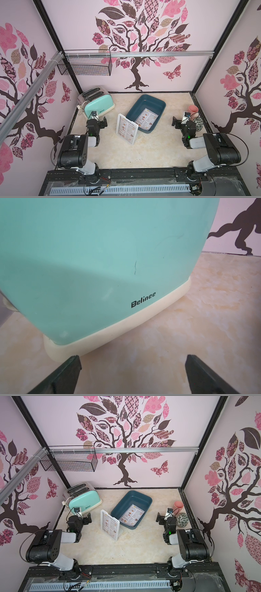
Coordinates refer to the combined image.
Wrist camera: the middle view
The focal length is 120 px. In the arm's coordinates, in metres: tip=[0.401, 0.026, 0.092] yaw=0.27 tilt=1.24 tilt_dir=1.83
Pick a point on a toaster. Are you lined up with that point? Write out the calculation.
Toaster: at (90, 251)
Spot straight below the gripper: (130, 382)
Error right in the image ≈ -0.033 m
Error up in the image ≈ 0.054 m
Image right, in the arm's axes = (cos(yaw), sin(yaw)) = (cos(0.27), sin(0.27)) = (0.964, 0.267)
Image up, in the arm's axes = (-sin(yaw), cos(yaw)) = (-0.267, 0.964)
Move = error right × image right + error up × image up = -0.033 × (0.964, 0.267) + 0.054 × (-0.267, 0.964) = (-0.046, 0.043) m
Goal = tip + move = (0.401, 0.026) + (-0.046, 0.043) = (0.355, 0.069) m
Distance to move = √((-0.046)² + 0.043²) = 0.063 m
Lined up (within 0.02 m)? 0.063 ≥ 0.02, so no
